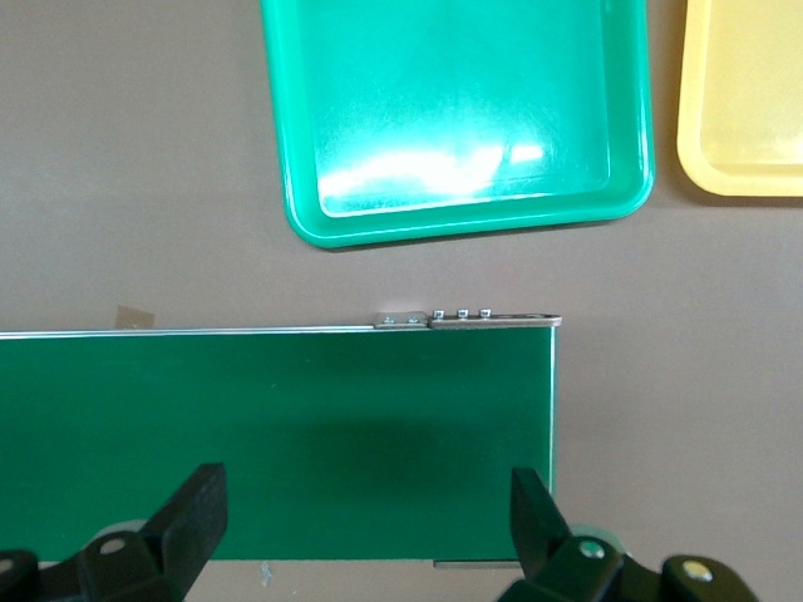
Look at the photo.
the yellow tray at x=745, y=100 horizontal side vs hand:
right
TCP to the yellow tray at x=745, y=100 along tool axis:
19.3 centimeters
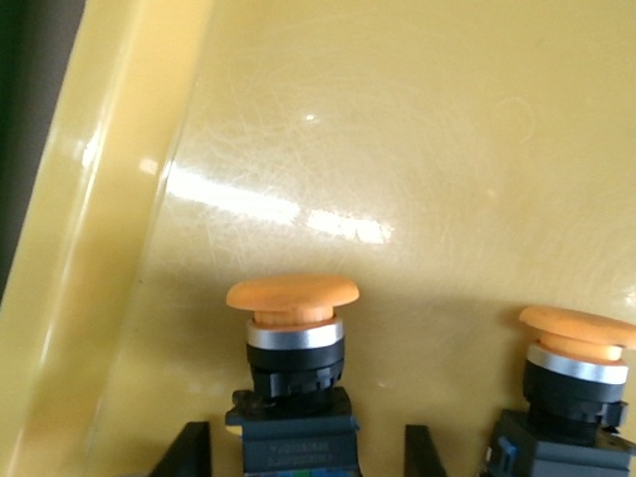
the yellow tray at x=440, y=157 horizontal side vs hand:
right
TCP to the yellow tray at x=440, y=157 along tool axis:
1.4 centimeters
